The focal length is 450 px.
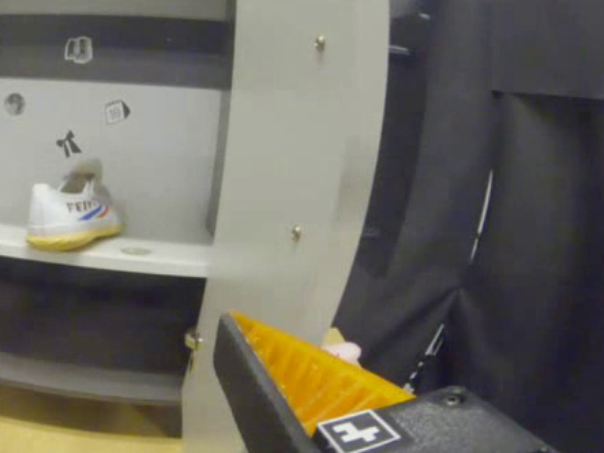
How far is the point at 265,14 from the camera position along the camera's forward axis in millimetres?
283

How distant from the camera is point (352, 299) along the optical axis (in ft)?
3.81

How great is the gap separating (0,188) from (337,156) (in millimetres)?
658

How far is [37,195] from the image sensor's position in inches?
15.07

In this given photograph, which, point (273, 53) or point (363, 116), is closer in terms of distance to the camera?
point (363, 116)

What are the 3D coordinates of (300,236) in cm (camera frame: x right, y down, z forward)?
(0.0, 0.6, 22.1)

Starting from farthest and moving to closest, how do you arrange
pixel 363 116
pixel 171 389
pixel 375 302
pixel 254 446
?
pixel 375 302 → pixel 171 389 → pixel 363 116 → pixel 254 446

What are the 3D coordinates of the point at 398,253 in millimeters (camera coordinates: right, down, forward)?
(263, 84, 1142)

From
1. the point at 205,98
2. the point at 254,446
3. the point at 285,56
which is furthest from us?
the point at 205,98

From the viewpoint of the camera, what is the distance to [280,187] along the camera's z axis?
26.0 centimetres

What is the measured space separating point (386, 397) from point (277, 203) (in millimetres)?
173

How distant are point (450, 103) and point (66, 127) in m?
0.89

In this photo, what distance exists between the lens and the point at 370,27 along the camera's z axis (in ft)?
0.52

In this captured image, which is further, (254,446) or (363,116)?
(363,116)

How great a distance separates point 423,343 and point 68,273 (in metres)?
1.08

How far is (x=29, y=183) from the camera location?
1.998 feet

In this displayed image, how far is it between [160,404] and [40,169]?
0.46m

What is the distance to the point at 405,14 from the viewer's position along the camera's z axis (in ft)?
3.03

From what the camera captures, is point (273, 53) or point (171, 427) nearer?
point (273, 53)

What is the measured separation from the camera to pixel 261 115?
306 mm

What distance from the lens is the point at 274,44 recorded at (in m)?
0.26

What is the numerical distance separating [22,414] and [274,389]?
59.9cm

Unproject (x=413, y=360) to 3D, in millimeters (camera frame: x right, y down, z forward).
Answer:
(409, 488, 1344)
